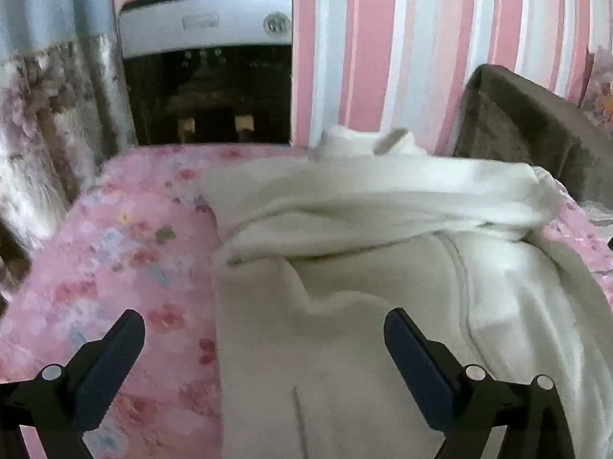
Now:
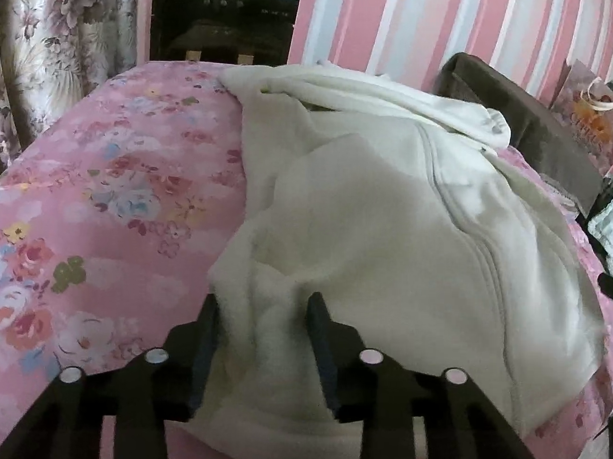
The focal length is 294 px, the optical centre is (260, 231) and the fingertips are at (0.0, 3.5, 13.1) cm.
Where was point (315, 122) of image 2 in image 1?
[309, 289]
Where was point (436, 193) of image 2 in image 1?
[472, 349]
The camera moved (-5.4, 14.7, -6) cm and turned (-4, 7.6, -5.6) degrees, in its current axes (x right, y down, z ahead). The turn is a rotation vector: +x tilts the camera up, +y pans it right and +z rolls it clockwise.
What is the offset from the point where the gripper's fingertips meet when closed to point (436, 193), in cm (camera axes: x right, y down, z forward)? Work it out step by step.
In image 1: (472, 349)
Lens distortion: too large to triangulate
Depth by eye ≈ 27.3 cm
Right of the camera ≈ 18.9 cm
Down from the camera ≈ -4.1 cm
Offset = (right, down, depth) − fingertips = (18.9, -4.1, 27.3) − (0.0, 3.5, 13.1) = (18.9, -7.6, 14.2) cm
Between the fingers? no
